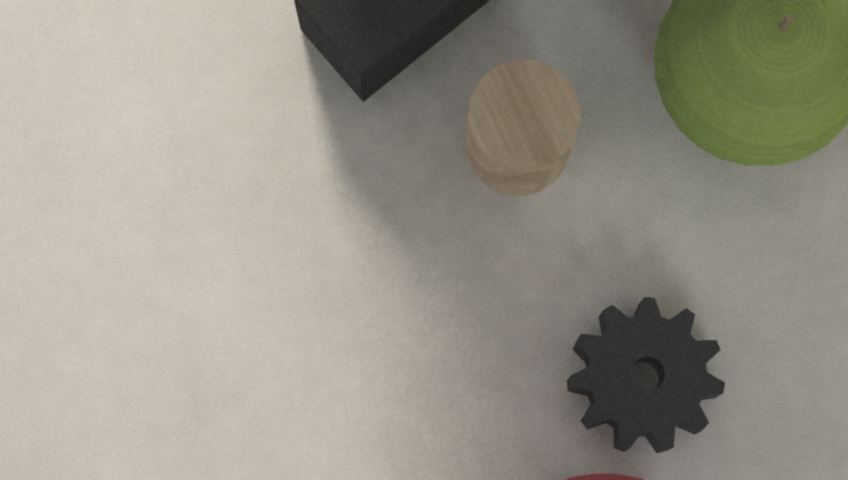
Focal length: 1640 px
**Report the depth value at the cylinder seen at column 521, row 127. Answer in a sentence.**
It's roughly 57.9 cm from the lens.

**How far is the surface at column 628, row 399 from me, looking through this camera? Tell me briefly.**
58.8 cm from the camera.

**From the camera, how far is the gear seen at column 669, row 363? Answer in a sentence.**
I'd say 59.0 cm.

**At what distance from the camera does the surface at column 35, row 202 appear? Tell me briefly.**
Roughly 62.0 cm.

